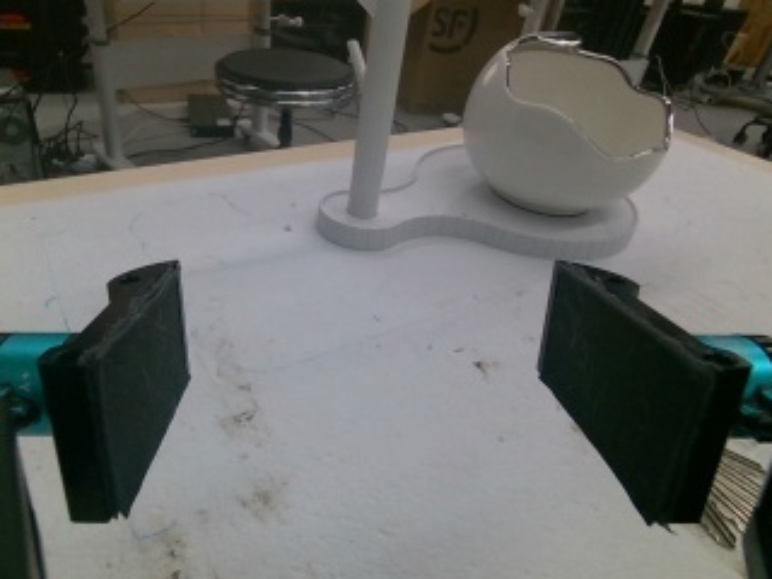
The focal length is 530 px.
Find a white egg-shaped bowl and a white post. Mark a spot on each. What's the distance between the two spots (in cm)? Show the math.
White egg-shaped bowl: at (565, 126), depth ≈ 31.0 cm
White post: at (370, 174), depth ≈ 32.8 cm
Gap in the image plane ≈ 11.7 cm
Depth gap = 32.8 − 31.0 = 1.8 cm
Distance = √(gap in the image plane² + depth gap²) = √(11.7² + 1.8²) = 11.8 cm
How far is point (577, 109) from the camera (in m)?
0.401
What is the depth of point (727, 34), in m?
3.498
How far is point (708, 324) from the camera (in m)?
0.303
